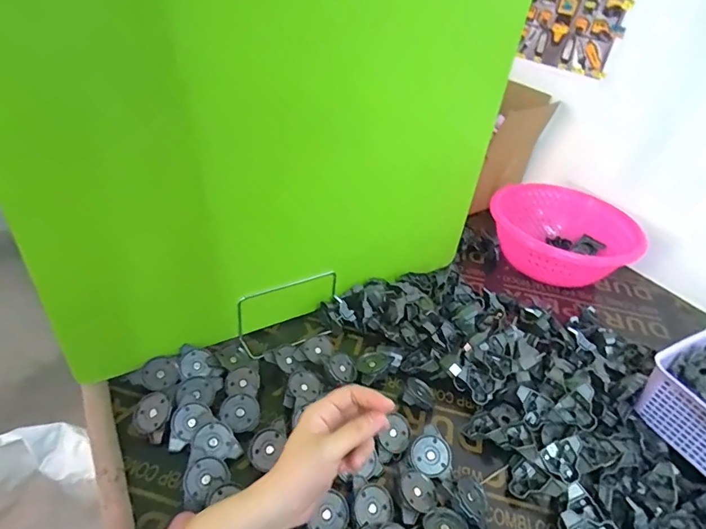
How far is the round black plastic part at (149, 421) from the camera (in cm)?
50.3
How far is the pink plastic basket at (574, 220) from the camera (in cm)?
83.8
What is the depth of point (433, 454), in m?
0.489
